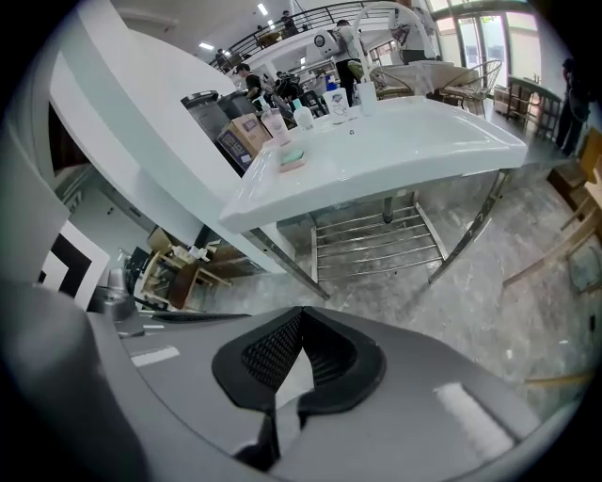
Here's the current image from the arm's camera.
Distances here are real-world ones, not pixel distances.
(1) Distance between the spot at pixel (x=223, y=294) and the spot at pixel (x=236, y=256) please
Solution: 59.8 cm
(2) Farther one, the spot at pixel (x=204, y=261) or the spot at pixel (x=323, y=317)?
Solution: the spot at pixel (x=204, y=261)
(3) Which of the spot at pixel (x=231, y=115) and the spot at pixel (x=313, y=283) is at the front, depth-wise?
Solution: the spot at pixel (x=313, y=283)
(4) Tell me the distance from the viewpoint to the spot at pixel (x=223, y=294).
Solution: 132.4 cm
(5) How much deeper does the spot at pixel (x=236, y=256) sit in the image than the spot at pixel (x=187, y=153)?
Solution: 62.2 cm
